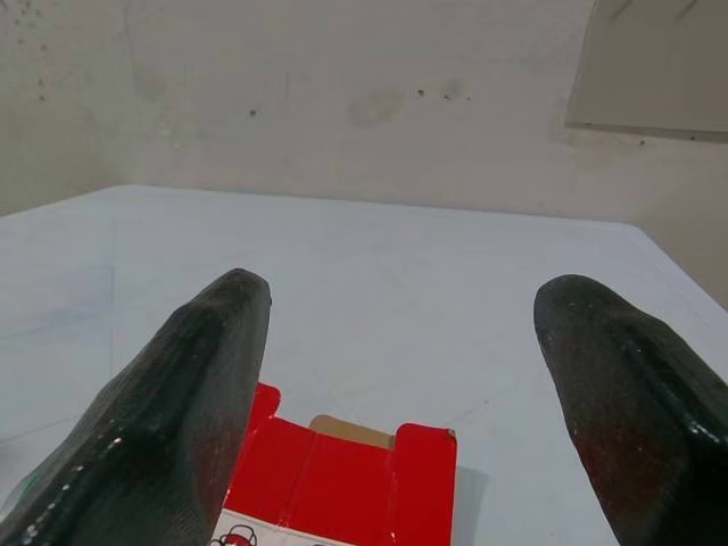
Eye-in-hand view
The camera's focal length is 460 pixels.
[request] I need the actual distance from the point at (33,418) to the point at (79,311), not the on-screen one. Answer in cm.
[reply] Approx. 13 centimetres
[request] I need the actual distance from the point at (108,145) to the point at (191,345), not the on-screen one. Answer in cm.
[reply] Approx. 89 centimetres
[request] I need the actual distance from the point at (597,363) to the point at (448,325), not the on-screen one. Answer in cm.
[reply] Approx. 27 centimetres
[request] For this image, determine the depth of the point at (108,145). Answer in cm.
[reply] Approx. 81 centimetres
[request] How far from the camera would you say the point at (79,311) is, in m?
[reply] Approx. 0.34 metres
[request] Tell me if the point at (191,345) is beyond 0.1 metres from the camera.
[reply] Nope
